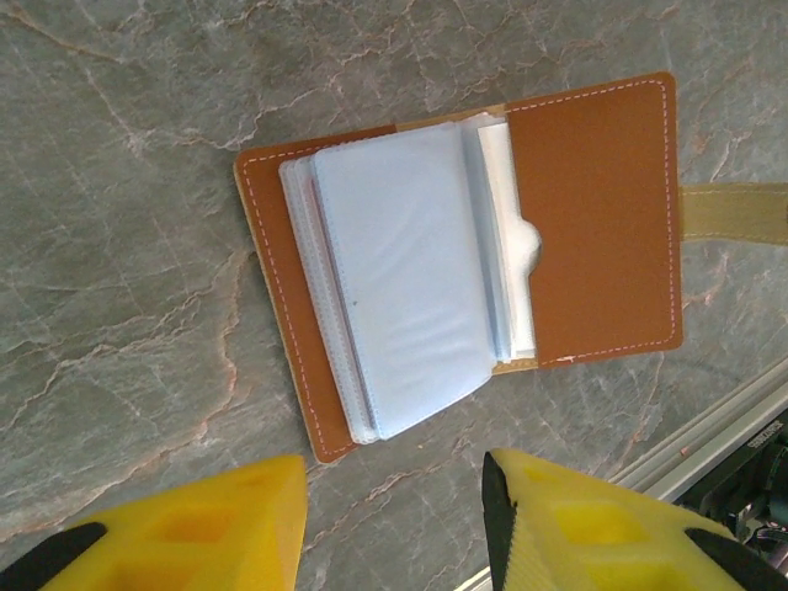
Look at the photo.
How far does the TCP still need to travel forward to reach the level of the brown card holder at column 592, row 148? approximately 11.0 centimeters
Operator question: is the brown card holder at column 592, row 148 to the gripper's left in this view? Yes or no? no
